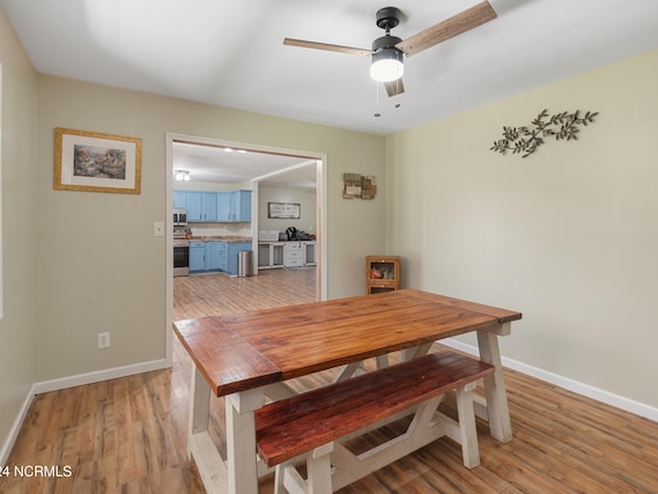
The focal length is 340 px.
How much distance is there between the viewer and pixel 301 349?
4.40 ft

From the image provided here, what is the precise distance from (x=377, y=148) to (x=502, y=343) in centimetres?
243

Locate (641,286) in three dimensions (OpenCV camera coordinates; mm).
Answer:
(1985, 249, 2122)

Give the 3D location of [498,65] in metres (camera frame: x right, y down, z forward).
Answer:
(1.14, -1.21, 2.26)

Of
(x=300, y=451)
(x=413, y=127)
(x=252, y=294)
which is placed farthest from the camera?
(x=252, y=294)

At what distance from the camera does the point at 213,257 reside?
8.27 meters

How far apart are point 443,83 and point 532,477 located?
2.51 meters

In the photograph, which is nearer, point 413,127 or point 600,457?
point 600,457

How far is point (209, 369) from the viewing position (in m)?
1.17

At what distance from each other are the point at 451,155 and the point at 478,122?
1.23ft

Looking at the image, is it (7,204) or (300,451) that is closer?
(300,451)

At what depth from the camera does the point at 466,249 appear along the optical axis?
3209 millimetres

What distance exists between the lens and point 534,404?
7.44 feet

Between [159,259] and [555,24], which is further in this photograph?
[159,259]

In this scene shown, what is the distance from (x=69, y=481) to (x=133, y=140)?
225 cm

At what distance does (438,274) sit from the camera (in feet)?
11.4

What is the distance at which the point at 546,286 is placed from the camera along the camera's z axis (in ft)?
8.55

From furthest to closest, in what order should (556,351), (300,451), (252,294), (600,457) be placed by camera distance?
(252,294), (556,351), (600,457), (300,451)

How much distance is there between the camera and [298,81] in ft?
8.31

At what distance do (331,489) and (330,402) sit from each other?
306 millimetres

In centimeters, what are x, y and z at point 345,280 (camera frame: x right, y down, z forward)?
(19, 37, 382)

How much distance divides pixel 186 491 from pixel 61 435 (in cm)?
96

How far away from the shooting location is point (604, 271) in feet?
7.50
